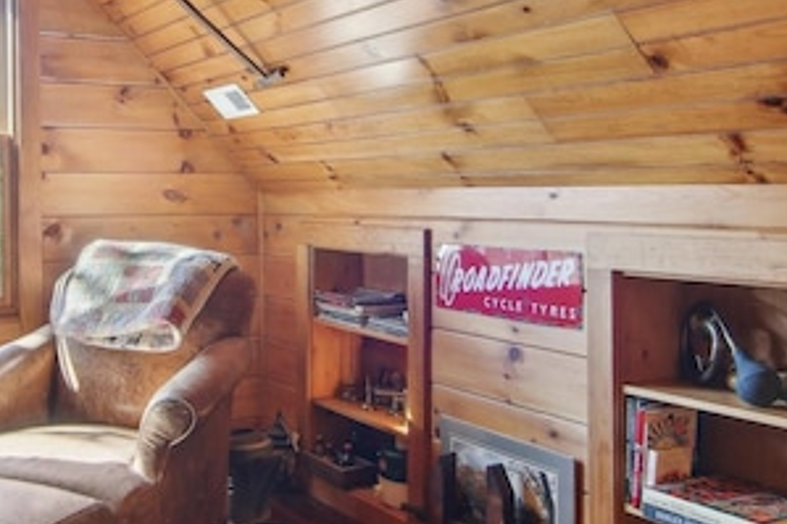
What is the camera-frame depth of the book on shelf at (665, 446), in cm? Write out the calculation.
Edge pixels: (642, 399), (639, 508)
True size parallel to the image plane ~ 26.5 cm
Apparent size = sqrt((642 - 639)**2 + (508 - 399)**2) = 109 px
Focal length ~ 970 px
Distance = focal length * true size / apparent size = 970 * 26.5 / 109 = 235.8 cm
